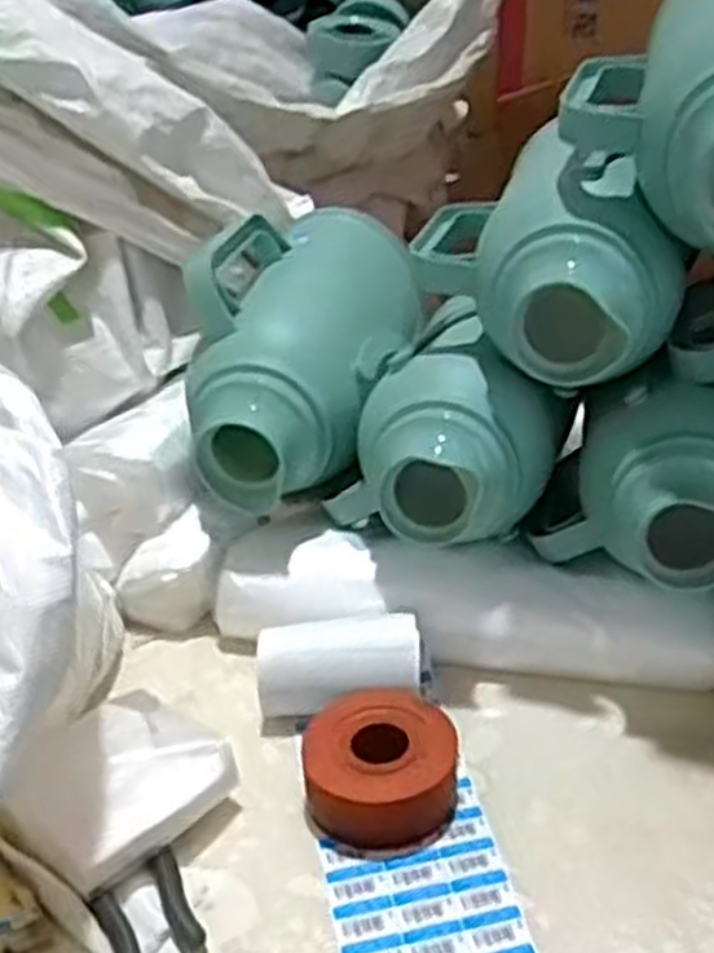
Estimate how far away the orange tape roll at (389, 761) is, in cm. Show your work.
Edges: (379, 689), (379, 851)
True span ≈ 10.7 cm
Span in pixels = 851 − 689 = 162 px
Focal length ≈ 1040 px
Depth = focal length × true span / span in pixels = 1040 × 10.7 / 162 = 68.7 cm
